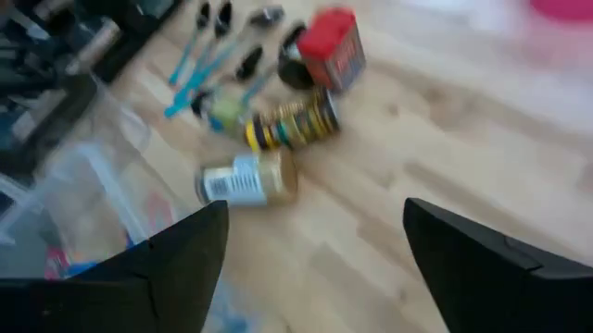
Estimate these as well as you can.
In the wrist image, what vertical offset does the red flip-top lid at [334, 19] have from the end effector's pointing axis?
Options: down: 9.1 centimeters | up: 9.1 centimeters
up: 9.1 centimeters
How much more forward travel do the fingers need to be level with the red flip-top lid at [334, 19]?
Options: 17.0 centimeters | 44.6 centimeters | 72.3 centimeters | 27.5 centimeters
27.5 centimeters
The gripper needs to line up with the red flip-top lid at [334, 19]; what side-to-side move does that take?
Options: left: 3.5 centimeters | right: 3.5 centimeters
right: 3.5 centimeters
